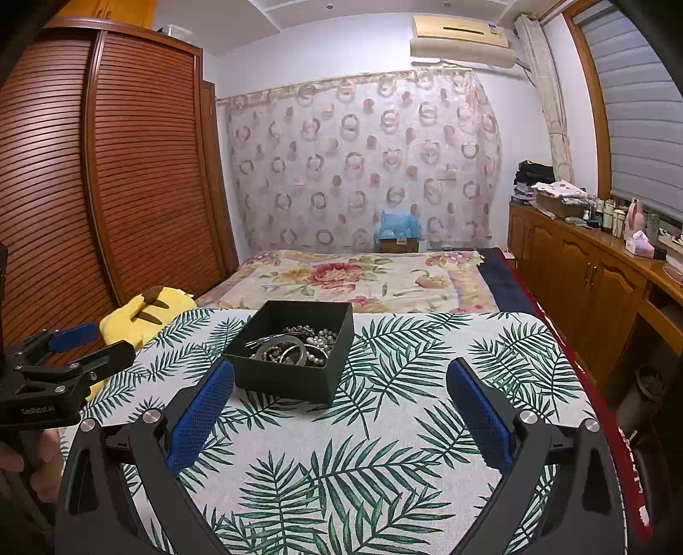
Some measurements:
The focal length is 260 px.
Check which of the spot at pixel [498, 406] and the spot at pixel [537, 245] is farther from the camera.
the spot at pixel [537, 245]

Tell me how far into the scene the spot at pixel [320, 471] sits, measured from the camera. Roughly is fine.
about 19 centimetres

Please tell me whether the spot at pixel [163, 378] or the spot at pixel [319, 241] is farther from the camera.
the spot at pixel [319, 241]

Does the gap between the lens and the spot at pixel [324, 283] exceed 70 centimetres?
yep

